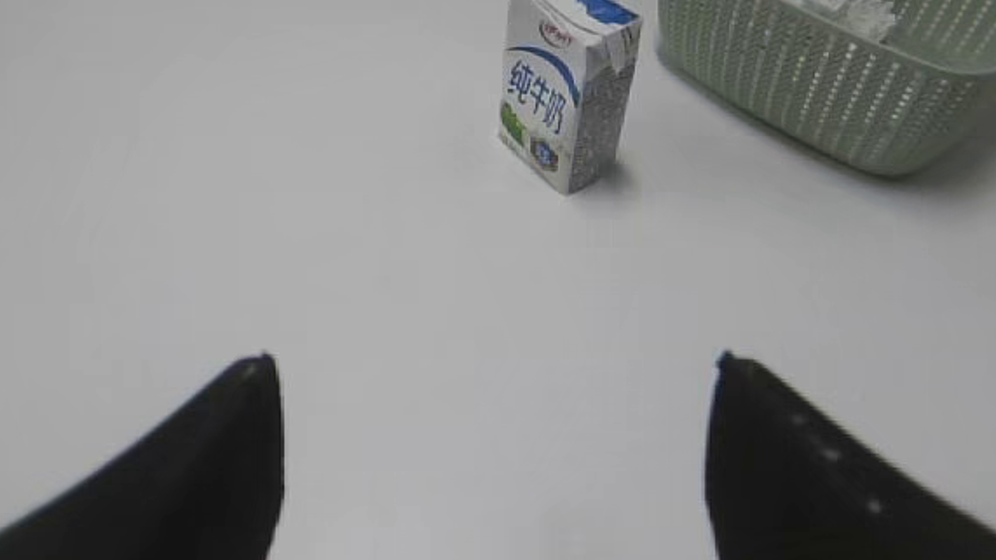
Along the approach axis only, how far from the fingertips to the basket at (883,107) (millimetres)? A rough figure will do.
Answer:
346 mm
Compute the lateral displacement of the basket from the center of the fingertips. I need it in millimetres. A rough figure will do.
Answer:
210 mm to the right
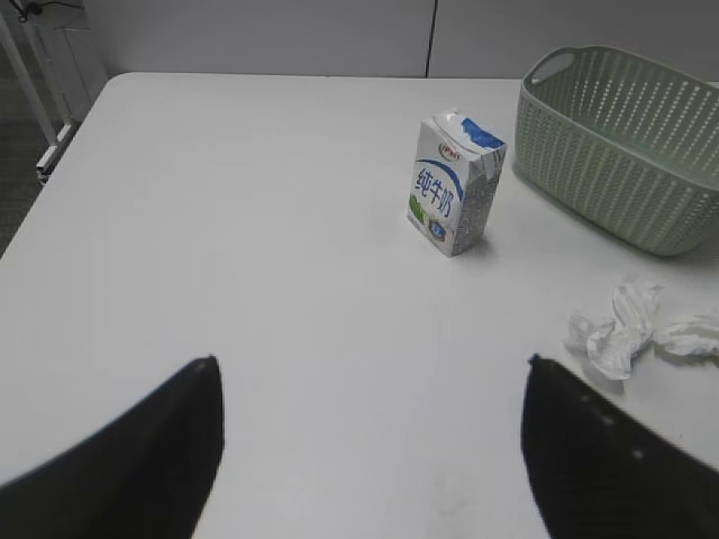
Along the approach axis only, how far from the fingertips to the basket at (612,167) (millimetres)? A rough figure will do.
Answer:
361 mm
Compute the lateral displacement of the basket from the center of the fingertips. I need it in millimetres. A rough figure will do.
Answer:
205 mm to the right
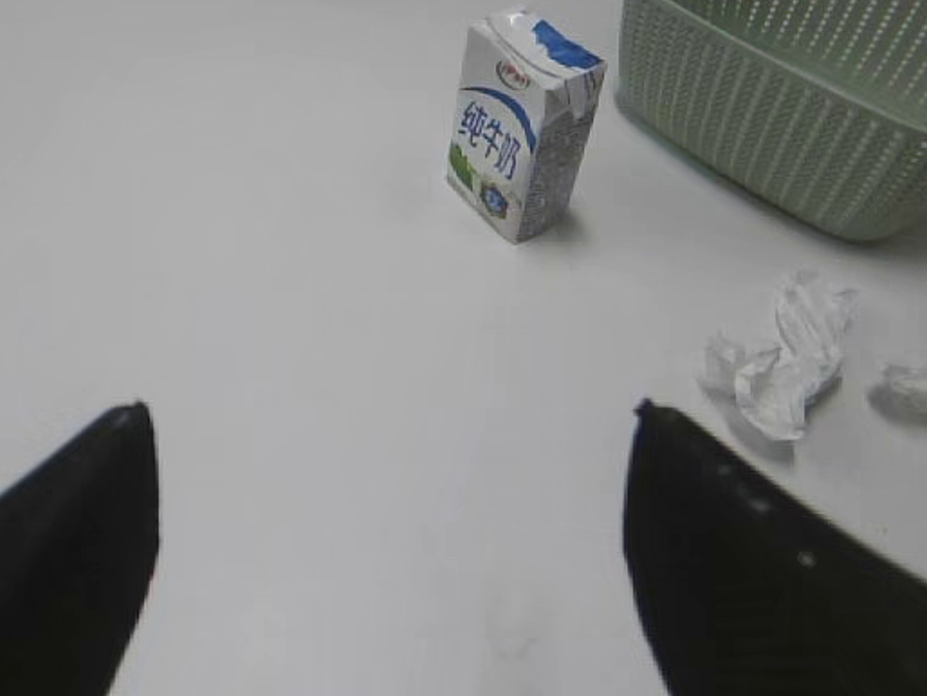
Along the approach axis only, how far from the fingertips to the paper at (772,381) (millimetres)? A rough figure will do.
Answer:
271 mm
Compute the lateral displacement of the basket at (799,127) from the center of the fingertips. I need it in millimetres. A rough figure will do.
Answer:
215 mm to the right
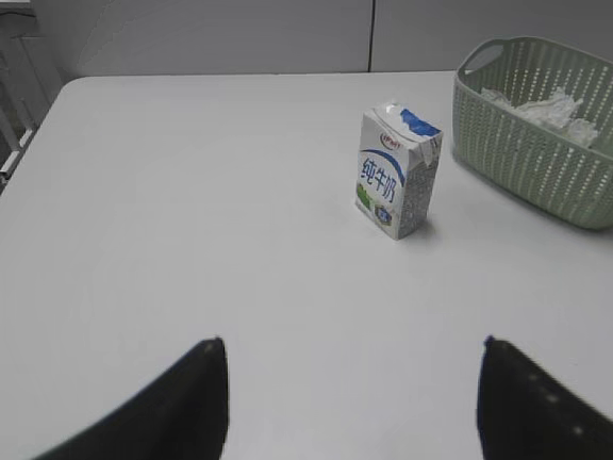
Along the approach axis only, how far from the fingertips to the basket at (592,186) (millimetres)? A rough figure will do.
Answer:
346 mm
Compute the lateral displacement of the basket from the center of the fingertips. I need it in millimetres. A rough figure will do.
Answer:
212 mm to the right
